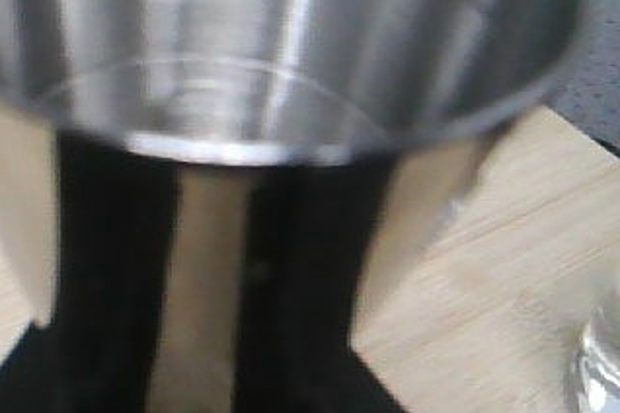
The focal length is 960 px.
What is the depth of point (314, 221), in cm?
5.5
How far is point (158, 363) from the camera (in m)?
0.069
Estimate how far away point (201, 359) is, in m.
0.068
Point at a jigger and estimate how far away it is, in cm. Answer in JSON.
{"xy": [225, 43], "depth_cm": 10.2}
